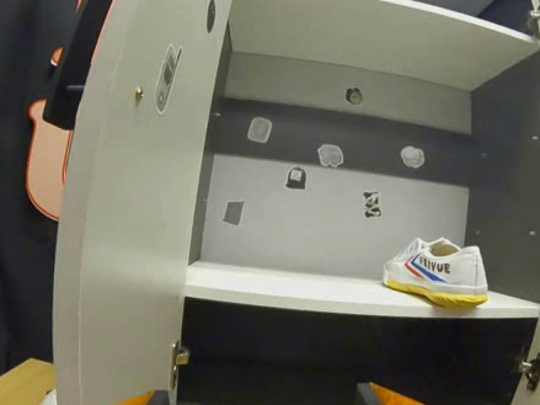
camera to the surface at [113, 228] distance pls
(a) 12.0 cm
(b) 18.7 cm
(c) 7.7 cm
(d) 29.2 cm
(b)
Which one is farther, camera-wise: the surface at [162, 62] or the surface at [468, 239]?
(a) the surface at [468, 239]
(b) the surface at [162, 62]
(a)
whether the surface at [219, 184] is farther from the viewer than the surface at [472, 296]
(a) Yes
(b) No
(a)
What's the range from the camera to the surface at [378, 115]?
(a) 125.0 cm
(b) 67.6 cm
(b)
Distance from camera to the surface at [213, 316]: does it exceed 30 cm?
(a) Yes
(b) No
(a)
